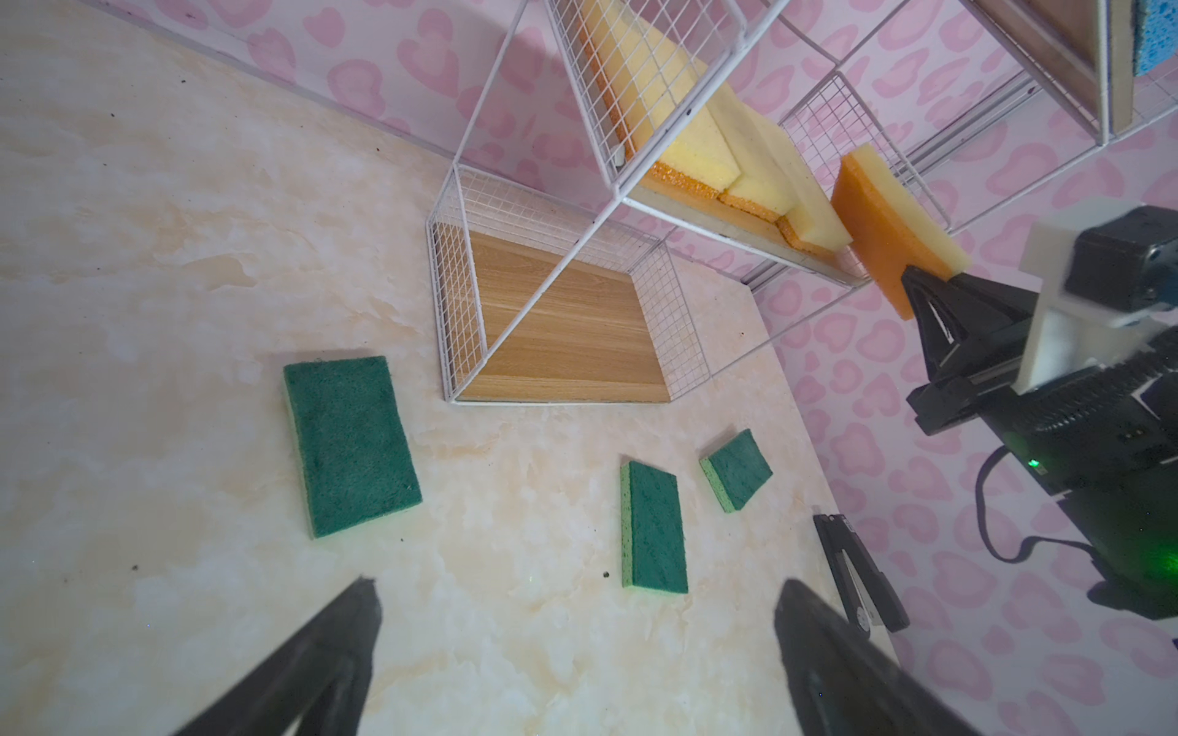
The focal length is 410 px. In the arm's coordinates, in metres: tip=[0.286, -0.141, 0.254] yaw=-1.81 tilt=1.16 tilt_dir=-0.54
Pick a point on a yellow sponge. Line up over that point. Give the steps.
Yellow sponge: pixel (889, 223)
Going straight down, the gripper lands at: (347, 647)
Error right in the image ≈ 0.241 m
Error up in the image ≈ 0.238 m
Image right, in the arm's axes = (cos(yaw), sin(yaw)) = (cos(-1.81), sin(-1.81)) = (-0.237, -0.972)
Image up, in the arm's axes = (-sin(yaw), cos(yaw)) = (0.972, -0.237)
Move = error right × image right + error up × image up = 0.241 × (-0.237, -0.972) + 0.238 × (0.972, -0.237) = (0.174, -0.291) m
Target = tip + move = (0.286, -0.141) + (0.174, -0.291) = (0.460, -0.432) m
Length of the move = √(0.174² + (-0.291)²) = 0.339 m
Lined up to begin with (within 0.02 m)? 0.339 ≥ 0.02, so no
